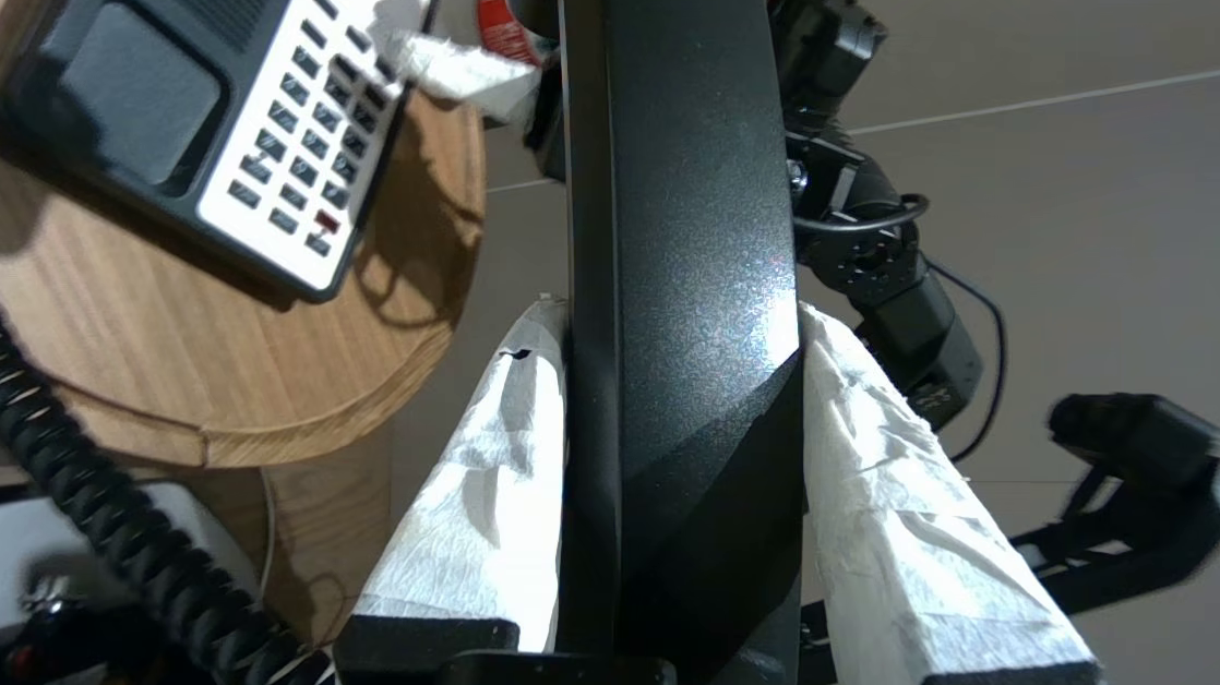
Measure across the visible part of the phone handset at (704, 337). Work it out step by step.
Real size ≈ 3.2 cm
Opposite edges: (572, 336), (798, 338)
Apparent size = √((798 - 572)² + (338 - 336)²) = 226 px
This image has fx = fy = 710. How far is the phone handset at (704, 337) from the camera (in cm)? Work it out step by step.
Depth = focal length × real size / apparent size = 710 × 3.2 / 226 = 10.1 cm
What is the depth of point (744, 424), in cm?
9.8
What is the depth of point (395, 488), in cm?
132.3
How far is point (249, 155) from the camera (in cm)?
31.3
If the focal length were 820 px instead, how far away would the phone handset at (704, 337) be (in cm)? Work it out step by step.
Depth = focal length × real size / apparent size = 820 × 3.2 / 226 = 11.6 cm
